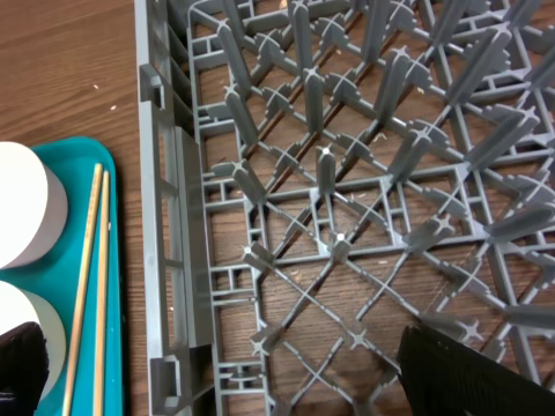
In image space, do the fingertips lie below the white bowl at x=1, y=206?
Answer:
Yes.
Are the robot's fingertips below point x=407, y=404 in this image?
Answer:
No.
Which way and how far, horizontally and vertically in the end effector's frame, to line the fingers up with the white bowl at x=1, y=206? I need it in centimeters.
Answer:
It's 21.7 centimeters to the left and 8.0 centimeters down.
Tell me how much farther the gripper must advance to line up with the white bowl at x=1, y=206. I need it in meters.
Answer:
0.257 meters forward.
